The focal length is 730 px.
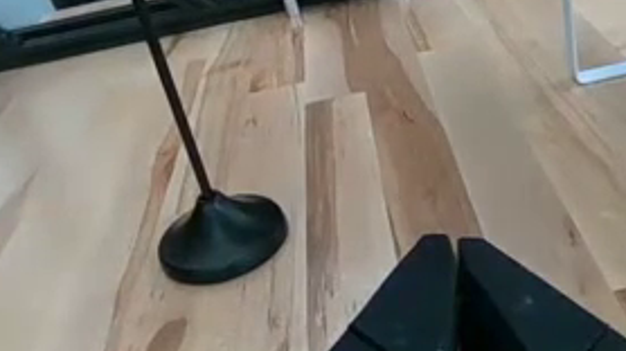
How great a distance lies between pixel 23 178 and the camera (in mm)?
535

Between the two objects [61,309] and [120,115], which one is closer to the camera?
[61,309]

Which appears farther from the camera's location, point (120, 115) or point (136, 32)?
point (136, 32)

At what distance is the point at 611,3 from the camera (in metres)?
0.56

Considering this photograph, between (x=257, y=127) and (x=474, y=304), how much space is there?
0.44 m

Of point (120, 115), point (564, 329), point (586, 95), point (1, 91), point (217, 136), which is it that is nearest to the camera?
point (564, 329)

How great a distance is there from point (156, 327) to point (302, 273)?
0.244 ft

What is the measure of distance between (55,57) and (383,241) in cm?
48.6

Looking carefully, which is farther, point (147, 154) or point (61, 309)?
point (147, 154)

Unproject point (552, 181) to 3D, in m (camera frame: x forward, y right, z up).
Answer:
(0.383, 0.130, -0.003)

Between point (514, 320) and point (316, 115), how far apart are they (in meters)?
0.44

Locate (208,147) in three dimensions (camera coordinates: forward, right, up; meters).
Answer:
(0.510, -0.070, 0.020)

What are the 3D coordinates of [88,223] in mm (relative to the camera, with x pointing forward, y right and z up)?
(464, -135, -29)

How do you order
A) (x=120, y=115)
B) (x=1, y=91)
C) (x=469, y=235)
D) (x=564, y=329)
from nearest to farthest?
(x=564, y=329) < (x=469, y=235) < (x=120, y=115) < (x=1, y=91)

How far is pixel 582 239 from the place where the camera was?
340mm

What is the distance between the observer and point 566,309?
77 mm

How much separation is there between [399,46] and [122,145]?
225 millimetres

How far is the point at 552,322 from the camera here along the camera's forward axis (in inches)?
2.91

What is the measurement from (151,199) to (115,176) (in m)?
0.05

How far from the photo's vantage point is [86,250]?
0.44m

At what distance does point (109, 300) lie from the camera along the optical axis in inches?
15.45

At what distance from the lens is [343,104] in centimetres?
51.9

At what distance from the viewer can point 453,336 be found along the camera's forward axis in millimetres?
74
